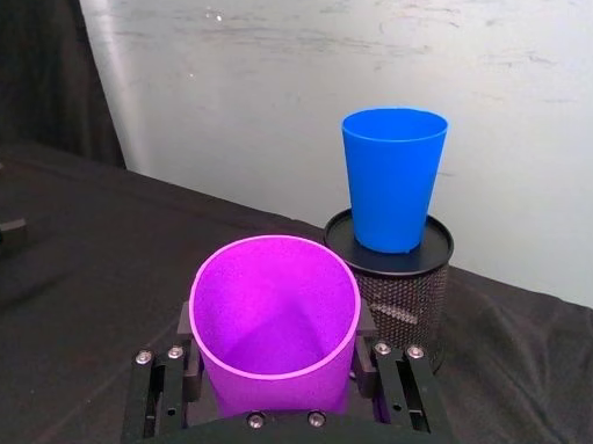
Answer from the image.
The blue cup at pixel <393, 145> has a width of 5.1 centimetres.
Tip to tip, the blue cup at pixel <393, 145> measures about 10.2 centimetres.
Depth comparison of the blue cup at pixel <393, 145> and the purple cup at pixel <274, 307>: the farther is the blue cup.
